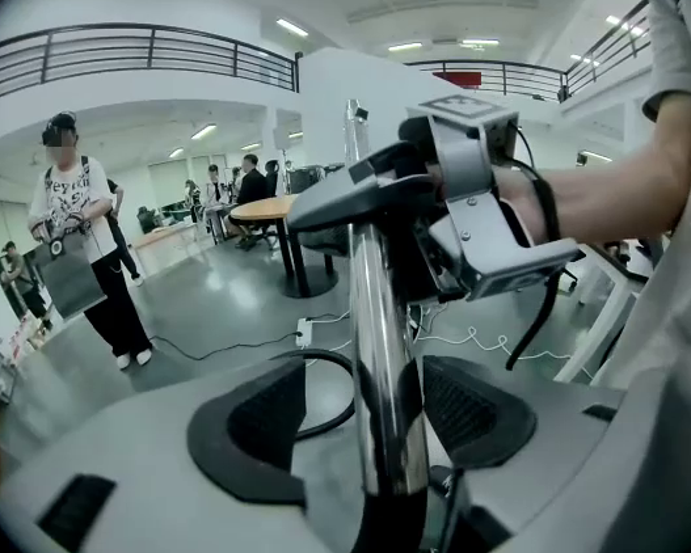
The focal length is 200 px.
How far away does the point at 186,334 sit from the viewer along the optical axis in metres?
1.349

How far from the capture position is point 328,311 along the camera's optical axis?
1.531 m

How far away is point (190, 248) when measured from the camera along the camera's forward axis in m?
2.947

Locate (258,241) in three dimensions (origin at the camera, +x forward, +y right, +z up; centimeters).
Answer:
(307.5, -139.9, 54.4)

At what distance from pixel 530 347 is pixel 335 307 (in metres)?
1.438

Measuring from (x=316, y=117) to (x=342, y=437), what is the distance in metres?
5.086

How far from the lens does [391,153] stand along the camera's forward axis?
0.126 meters

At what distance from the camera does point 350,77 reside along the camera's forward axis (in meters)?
2.814

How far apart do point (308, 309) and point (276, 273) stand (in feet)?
2.592

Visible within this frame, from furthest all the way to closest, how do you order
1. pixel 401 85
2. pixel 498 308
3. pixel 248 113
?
pixel 248 113 > pixel 401 85 > pixel 498 308

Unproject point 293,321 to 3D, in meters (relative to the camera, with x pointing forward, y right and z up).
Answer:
(1.452, -0.388, -0.335)

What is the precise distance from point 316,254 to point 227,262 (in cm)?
122.0

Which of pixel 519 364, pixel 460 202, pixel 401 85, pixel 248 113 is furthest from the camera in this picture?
pixel 248 113

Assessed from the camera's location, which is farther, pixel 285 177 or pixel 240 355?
pixel 285 177

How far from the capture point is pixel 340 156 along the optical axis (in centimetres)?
374.6

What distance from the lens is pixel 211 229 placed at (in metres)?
3.343

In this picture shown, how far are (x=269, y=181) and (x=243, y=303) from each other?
176.4cm

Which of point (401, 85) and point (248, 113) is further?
point (248, 113)

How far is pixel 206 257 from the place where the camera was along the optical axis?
270.5 cm

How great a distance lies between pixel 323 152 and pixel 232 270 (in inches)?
127.59

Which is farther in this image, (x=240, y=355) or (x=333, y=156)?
(x=333, y=156)

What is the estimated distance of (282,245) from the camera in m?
1.879

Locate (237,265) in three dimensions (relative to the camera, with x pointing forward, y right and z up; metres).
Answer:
(2.369, -1.351, 0.126)
